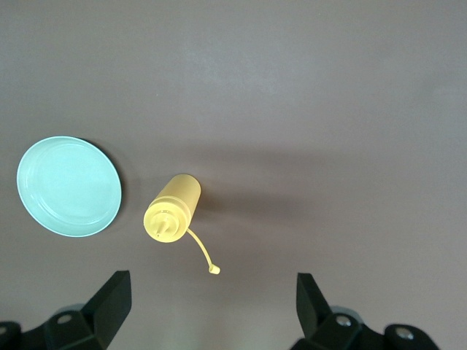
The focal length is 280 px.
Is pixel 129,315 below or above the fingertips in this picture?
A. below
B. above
A
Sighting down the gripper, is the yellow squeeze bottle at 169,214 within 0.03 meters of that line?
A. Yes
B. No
B
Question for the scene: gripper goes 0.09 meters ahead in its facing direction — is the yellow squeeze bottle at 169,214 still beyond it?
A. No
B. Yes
B
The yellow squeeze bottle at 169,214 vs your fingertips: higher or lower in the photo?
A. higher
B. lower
A
